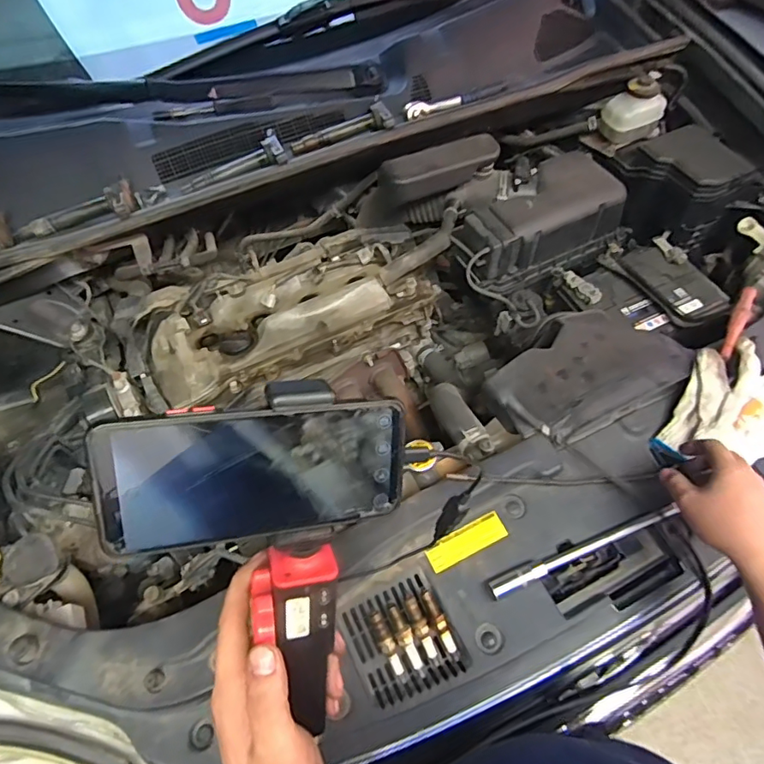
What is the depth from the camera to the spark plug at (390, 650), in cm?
54.5
